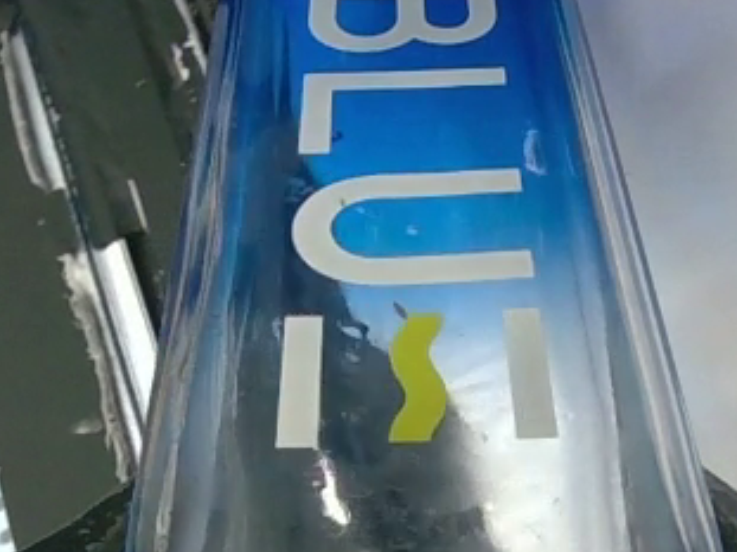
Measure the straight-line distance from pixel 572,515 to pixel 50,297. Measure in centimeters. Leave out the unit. 27.1
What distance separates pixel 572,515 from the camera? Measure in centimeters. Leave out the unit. 9.8
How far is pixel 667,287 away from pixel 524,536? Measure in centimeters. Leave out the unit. 17.5
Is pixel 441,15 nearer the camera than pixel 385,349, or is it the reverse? pixel 385,349
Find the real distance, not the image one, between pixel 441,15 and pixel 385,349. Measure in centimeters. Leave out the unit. 6.7
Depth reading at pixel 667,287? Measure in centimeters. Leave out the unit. 25.9
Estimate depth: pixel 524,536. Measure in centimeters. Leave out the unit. 9.6
